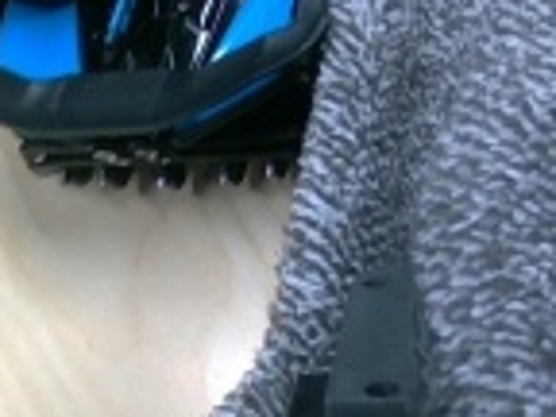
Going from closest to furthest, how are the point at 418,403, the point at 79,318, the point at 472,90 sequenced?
the point at 418,403
the point at 472,90
the point at 79,318

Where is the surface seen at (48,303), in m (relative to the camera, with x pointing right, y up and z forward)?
(-0.039, -0.017, 0.154)

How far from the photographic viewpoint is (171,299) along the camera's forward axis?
0.146 meters

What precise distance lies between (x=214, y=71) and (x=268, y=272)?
3.5 centimetres

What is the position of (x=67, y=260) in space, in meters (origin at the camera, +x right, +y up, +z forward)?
(-0.036, -0.010, 0.158)

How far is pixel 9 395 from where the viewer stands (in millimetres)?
144

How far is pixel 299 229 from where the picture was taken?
0.098m

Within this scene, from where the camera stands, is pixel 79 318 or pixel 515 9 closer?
pixel 515 9

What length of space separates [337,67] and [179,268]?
0.191 feet

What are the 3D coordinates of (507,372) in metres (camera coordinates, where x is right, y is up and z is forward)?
(0.021, -0.015, 0.073)

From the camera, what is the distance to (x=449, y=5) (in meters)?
0.100

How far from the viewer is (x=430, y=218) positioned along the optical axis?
3.40 inches

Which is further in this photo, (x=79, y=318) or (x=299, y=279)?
(x=79, y=318)

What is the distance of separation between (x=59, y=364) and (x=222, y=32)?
0.199ft

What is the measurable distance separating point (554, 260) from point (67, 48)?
0.102 metres

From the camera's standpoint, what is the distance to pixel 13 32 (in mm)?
154

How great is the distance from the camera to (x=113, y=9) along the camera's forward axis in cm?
15.1

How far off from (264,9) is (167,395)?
0.063 meters

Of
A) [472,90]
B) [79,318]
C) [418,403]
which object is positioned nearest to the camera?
[418,403]

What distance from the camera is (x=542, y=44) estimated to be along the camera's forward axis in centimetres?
8.7

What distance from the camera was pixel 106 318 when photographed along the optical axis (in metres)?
0.148
